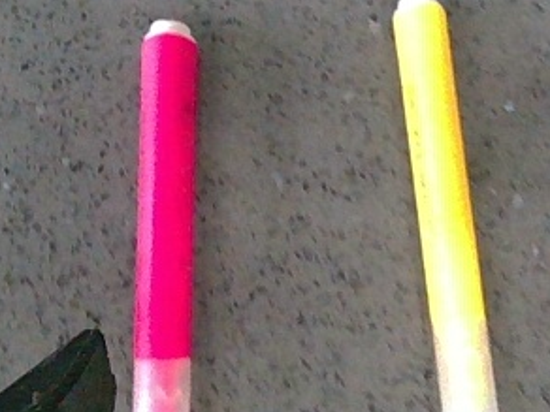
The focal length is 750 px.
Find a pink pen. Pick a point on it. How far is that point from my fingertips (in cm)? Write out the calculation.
Where the fingertips would meet: at (402, 356), depth ≈ 10.0 cm
Pink pen: at (168, 47), depth ≈ 21.1 cm
Ahead = object depth - fingertip depth = 21.1 - 10.0 = 11.1 cm
Right of the fingertips ≈ -5.7 cm
Down from the fingertips ≈ -6.2 cm
Straight-line distance = √(ahead² + right² + down²) = √(11.1² + (-5.7)² + (-6.2)²) = 13.9 cm
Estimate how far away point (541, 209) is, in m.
0.22
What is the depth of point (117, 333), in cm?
20.9
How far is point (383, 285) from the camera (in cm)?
21.3
